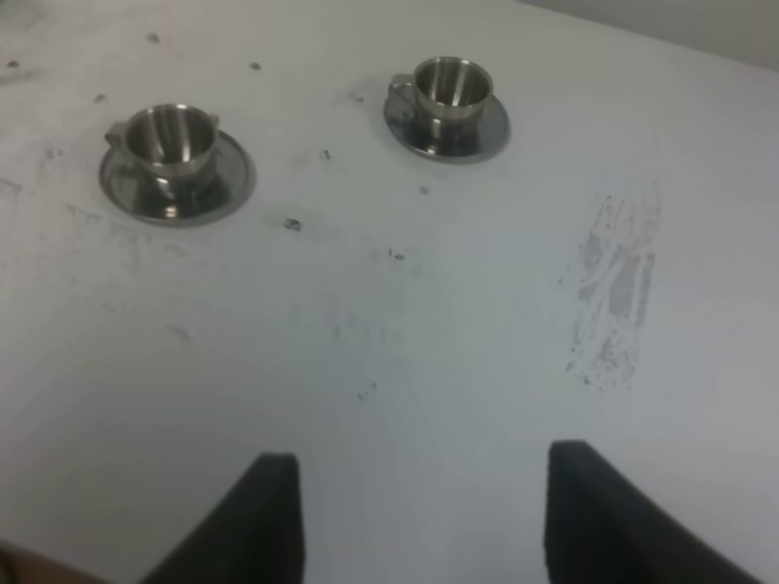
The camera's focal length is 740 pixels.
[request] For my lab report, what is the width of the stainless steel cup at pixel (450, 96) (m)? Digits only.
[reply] 0.061
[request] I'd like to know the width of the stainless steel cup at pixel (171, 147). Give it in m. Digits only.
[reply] 0.061
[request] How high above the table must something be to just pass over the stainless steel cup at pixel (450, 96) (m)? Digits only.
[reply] 0.038
